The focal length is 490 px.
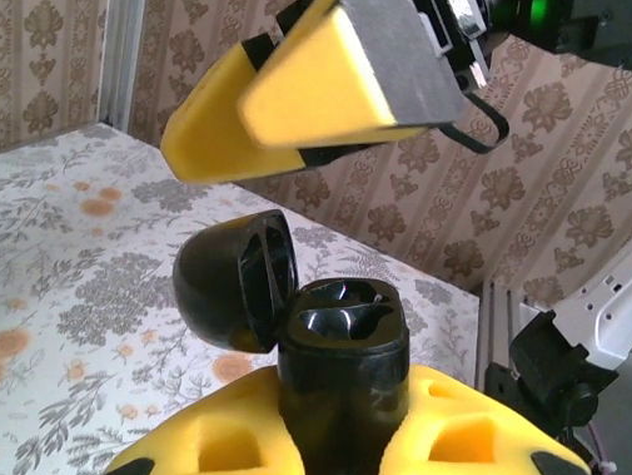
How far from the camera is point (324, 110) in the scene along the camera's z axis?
0.421ft

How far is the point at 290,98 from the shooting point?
0.128 m

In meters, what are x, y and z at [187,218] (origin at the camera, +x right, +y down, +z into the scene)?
(-0.181, -0.027, 0.692)

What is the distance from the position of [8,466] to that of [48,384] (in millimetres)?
74

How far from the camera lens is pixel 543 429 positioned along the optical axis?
1.575 feet

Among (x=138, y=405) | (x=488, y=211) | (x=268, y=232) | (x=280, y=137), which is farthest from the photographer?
(x=488, y=211)

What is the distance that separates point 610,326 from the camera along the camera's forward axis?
41.8 centimetres

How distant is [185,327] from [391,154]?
1.387 ft

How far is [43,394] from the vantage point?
1.369ft

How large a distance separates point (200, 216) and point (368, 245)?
30.0 centimetres

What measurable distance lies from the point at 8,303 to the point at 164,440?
501 millimetres

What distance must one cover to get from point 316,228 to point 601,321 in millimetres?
446

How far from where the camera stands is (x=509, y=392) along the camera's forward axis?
0.555 metres

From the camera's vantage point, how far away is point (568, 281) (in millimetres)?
764

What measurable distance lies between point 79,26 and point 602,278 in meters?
0.802

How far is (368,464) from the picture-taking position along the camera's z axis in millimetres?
72

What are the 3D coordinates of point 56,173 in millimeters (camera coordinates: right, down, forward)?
(-363, -90, 688)

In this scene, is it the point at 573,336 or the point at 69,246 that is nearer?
the point at 573,336

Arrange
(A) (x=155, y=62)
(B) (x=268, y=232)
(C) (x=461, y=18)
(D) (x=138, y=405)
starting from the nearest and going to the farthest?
(B) (x=268, y=232) < (C) (x=461, y=18) < (D) (x=138, y=405) < (A) (x=155, y=62)

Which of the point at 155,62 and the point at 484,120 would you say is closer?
the point at 484,120

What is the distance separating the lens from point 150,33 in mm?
827

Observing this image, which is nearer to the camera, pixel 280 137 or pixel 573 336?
pixel 280 137

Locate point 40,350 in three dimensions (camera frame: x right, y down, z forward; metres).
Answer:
(-0.250, 0.102, 0.452)
